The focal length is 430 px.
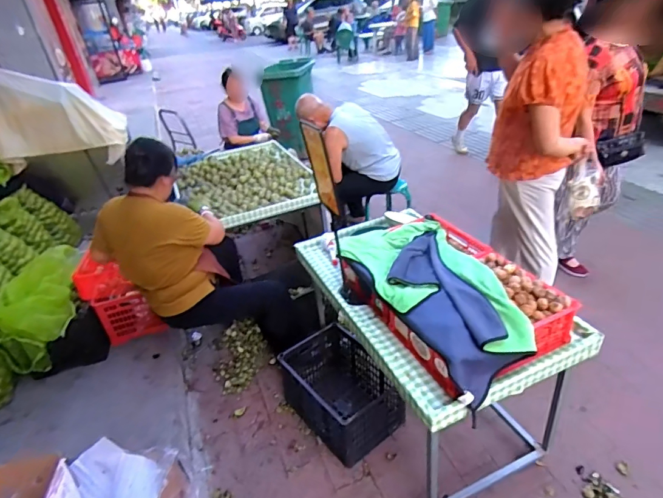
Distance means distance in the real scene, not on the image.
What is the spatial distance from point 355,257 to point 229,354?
1.075 m

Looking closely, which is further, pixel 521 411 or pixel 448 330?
pixel 521 411

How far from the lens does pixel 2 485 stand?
1.207m

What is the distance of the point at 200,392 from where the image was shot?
2.051 metres

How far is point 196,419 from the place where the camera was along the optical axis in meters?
1.950

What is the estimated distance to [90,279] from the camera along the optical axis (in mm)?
2113

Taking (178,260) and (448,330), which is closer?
(448,330)

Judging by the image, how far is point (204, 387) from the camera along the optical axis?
81.52 inches

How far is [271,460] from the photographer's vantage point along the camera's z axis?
5.684 ft

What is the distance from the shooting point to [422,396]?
3.808ft

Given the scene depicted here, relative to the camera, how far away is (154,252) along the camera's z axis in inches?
66.26

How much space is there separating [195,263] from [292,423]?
0.807 m

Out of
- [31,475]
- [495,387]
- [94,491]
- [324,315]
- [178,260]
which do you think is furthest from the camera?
[324,315]

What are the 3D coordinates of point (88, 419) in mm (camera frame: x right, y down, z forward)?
(-990, 696, 1743)

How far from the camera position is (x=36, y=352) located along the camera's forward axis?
1887 millimetres

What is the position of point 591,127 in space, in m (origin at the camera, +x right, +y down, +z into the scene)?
(1.194, -0.560, 1.969)

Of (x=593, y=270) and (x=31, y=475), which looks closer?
(x=31, y=475)

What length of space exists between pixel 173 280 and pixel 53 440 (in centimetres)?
78.0

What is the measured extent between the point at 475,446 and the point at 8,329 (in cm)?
203.3

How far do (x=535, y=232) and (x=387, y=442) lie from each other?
43.42 inches

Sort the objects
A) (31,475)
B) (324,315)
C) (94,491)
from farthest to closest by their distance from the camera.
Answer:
(324,315) → (94,491) → (31,475)

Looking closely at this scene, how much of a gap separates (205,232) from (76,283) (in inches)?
32.22

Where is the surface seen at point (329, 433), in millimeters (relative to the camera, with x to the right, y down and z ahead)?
(-6, 710, 1644)
